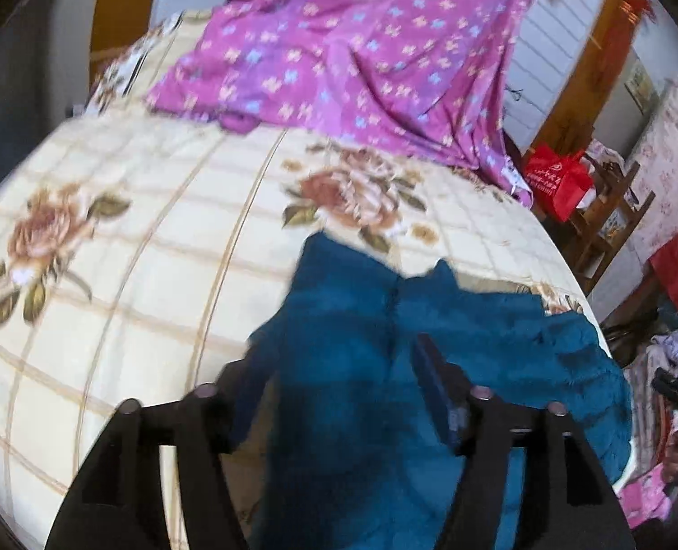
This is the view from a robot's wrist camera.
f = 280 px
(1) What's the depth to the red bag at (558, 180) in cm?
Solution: The camera depth at the red bag at (558, 180) is 89.3 centimeters.
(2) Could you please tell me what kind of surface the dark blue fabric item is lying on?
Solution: A bed with a cream cover
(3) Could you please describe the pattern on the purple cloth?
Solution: Small light-coloured flowers
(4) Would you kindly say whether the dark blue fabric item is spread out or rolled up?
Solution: Spread out
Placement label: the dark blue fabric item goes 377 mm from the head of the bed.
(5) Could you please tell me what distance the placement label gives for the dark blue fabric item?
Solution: The label gives 377 mm.
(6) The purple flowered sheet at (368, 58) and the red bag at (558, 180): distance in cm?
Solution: The real-world distance between the purple flowered sheet at (368, 58) and the red bag at (558, 180) is approximately 94.0 centimeters.
